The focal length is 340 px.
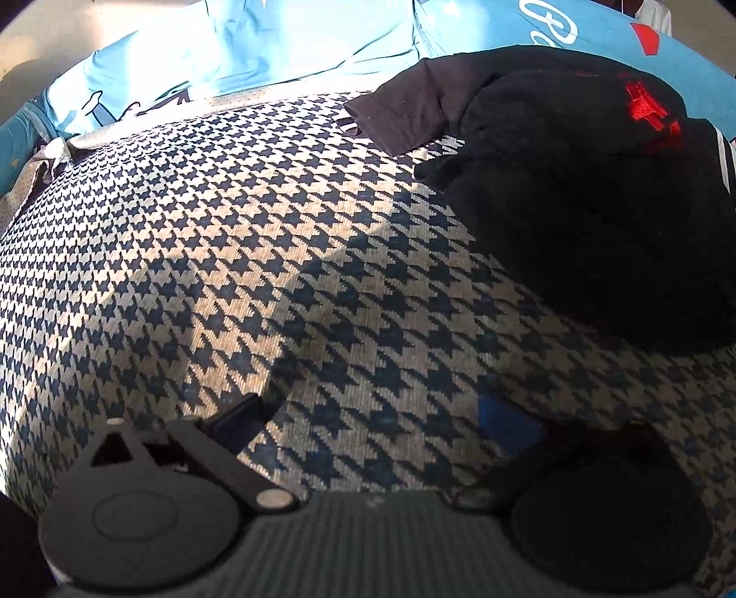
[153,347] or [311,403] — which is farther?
[153,347]

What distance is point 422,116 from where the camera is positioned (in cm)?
22.7

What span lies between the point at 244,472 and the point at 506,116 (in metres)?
0.230

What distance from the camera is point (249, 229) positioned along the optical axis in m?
0.226

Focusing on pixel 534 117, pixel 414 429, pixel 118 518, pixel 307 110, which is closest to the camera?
pixel 118 518

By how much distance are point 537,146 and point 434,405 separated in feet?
0.510

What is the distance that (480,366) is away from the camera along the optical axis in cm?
15.9

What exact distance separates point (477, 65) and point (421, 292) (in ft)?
0.626

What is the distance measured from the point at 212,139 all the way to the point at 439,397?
34.6cm

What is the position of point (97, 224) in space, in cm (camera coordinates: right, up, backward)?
(-28.7, 9.7, -25.7)

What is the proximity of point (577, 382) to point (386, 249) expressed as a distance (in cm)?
13.4

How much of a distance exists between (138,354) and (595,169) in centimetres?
29.0

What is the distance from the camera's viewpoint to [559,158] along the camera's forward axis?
0.161 metres

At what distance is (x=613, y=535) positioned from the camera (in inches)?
1.55

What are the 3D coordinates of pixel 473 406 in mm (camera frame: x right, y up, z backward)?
(44, -40, -147)

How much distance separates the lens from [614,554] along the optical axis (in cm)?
3.5

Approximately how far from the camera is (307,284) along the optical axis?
194 millimetres

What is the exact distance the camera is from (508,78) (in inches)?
7.64

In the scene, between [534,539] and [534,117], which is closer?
[534,539]

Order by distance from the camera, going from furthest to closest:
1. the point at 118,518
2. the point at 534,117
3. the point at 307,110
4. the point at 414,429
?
the point at 307,110, the point at 534,117, the point at 414,429, the point at 118,518

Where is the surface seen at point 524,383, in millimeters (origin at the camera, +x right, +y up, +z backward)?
(71, -32, -152)

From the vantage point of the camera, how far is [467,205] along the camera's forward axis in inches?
7.89

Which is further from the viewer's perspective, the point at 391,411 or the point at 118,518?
the point at 391,411
